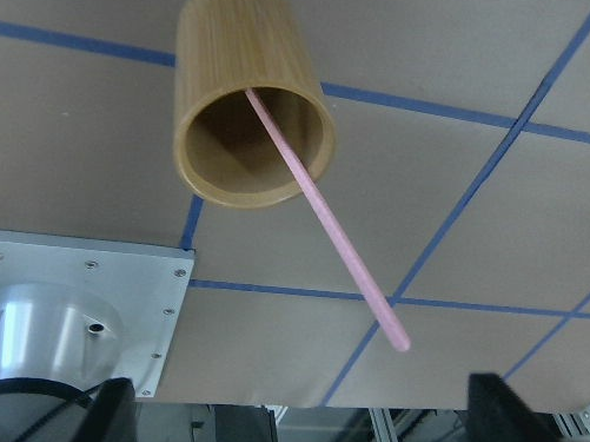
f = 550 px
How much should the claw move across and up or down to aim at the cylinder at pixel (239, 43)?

Left by 0.021 m and up by 0.118 m

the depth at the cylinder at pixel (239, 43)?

~0.277 m

